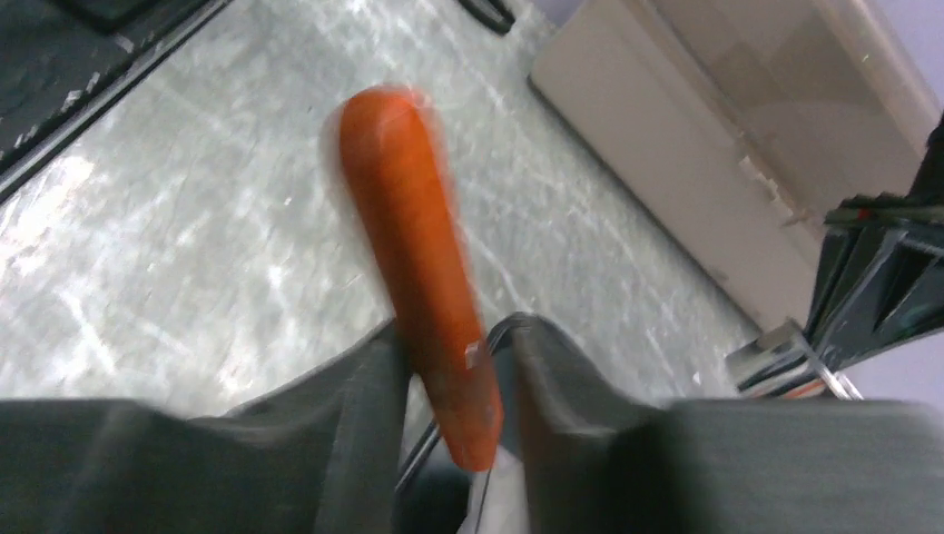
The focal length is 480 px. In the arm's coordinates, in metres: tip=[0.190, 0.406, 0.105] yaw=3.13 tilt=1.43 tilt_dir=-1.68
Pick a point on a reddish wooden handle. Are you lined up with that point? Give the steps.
Reddish wooden handle: at (391, 166)
Going straight down, the gripper lands at: (336, 395)
Offset right in the picture ≈ -0.052 m, ignoring height (the point only appears right of the landing spot because of the viewpoint)
Offset up in the picture ≈ 0.000 m
Picture right, in the arm's axes = (cos(yaw), sin(yaw)) = (cos(3.13), sin(3.13)) = (-1.000, 0.012)
Picture up, in the arm's axes = (-sin(yaw), cos(yaw)) = (-0.012, -1.000)
Move = offset right · picture right + offset up · picture up = -0.052 · (-1.000, 0.012) + 0.000 · (-0.012, -1.000) = (0.052, -0.001) m
New position = tip + move = (0.190, 0.406) + (0.052, -0.001) = (0.242, 0.405) m
Length of the move = √(0.052² + (-0.001)²) = 0.052 m
Lined up (within 0.02 m)? 0.052 ≥ 0.02, so no
